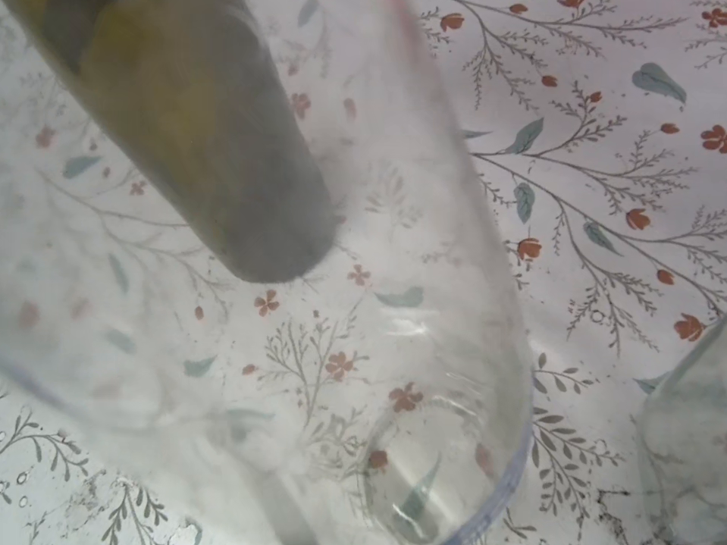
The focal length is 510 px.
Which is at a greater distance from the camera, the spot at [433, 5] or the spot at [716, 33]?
The spot at [433, 5] sits farther back.

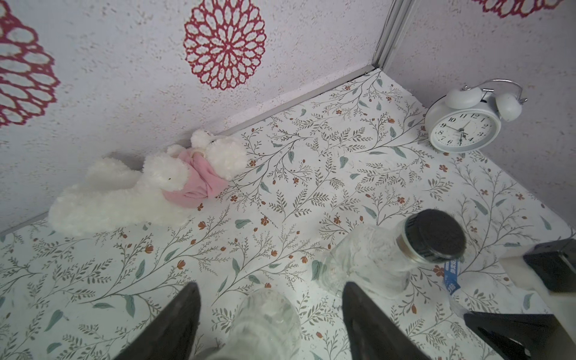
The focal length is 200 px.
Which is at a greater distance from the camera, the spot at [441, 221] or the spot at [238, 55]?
The spot at [238, 55] sits farther back.

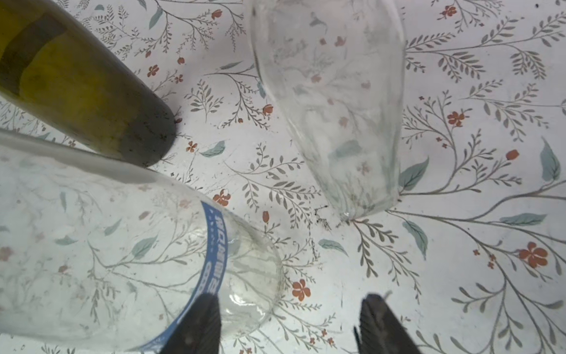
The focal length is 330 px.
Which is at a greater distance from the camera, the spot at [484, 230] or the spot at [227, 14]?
The spot at [227, 14] sits farther back.

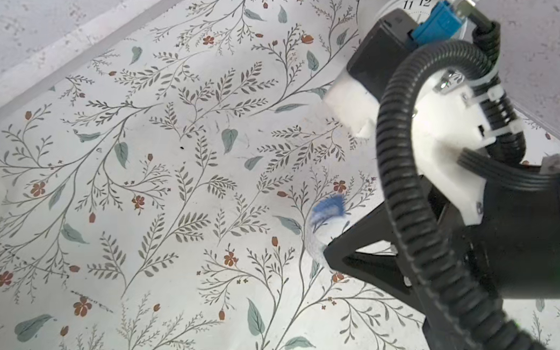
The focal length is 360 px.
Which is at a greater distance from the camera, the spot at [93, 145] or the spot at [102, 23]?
The spot at [102, 23] sits farther back.

